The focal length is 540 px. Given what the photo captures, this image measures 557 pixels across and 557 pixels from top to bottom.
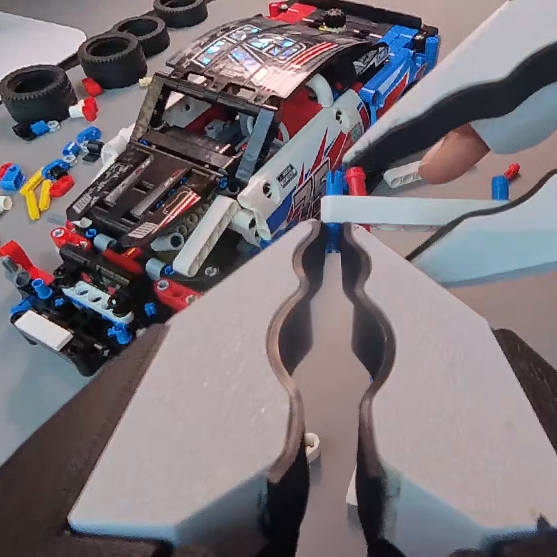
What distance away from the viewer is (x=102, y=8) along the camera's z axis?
491 mm

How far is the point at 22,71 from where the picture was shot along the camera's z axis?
1.243 feet

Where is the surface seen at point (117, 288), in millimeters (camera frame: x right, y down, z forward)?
(-65, 4, 233)

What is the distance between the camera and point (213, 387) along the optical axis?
0.085m

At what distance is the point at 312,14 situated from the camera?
34.1 centimetres

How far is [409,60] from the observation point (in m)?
0.299

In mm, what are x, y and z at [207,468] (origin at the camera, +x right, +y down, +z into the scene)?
(-9, 25, 72)

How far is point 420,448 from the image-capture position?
7.2 centimetres

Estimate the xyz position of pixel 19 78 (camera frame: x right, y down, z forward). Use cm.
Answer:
(-16.8, -13.3, 37.8)

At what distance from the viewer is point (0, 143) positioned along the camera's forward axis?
0.366m

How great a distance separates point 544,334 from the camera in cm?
22.4

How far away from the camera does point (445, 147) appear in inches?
7.07
